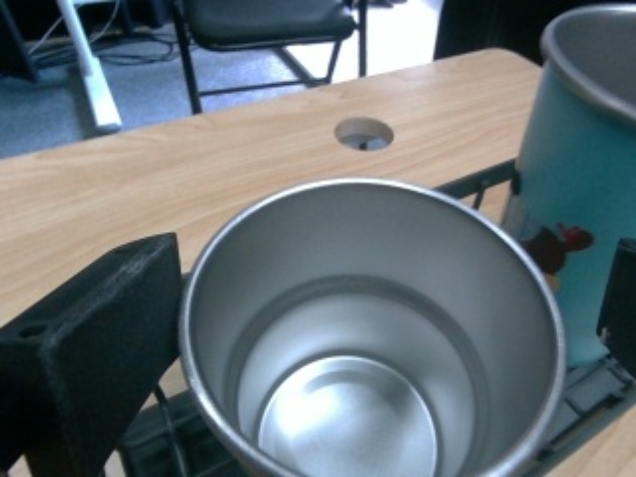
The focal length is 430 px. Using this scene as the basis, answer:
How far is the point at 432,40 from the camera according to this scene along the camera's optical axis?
6.399 feet

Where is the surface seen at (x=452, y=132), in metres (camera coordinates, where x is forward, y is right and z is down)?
(0.365, 0.116, -0.092)

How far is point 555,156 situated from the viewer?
11.5cm

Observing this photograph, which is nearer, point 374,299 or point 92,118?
point 374,299

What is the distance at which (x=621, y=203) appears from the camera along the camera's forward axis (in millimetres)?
103

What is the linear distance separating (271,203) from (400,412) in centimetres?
7.1

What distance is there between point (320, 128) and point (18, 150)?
132.3 cm

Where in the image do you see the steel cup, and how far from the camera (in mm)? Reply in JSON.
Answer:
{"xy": [368, 328], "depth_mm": 136}

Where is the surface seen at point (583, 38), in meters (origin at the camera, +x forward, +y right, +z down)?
(0.135, 0.088, -0.066)

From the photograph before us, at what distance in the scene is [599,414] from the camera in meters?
0.181

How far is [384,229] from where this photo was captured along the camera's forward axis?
0.125m

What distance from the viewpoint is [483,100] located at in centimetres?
40.3

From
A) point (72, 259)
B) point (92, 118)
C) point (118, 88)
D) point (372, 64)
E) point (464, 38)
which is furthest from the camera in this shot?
point (372, 64)

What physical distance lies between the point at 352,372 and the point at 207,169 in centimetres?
23.2

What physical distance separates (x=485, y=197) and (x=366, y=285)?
208 millimetres

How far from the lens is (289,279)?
12.6 cm

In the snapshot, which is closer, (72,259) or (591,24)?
(591,24)

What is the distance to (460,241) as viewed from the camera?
0.378 feet
